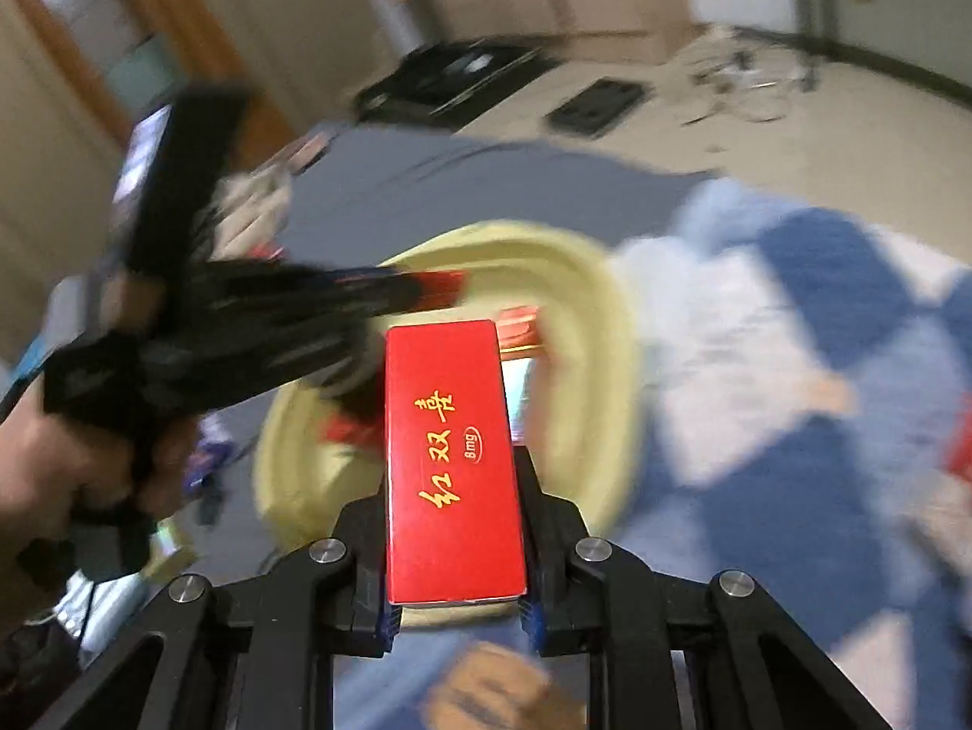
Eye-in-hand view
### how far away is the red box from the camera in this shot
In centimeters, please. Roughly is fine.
9

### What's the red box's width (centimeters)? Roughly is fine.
2

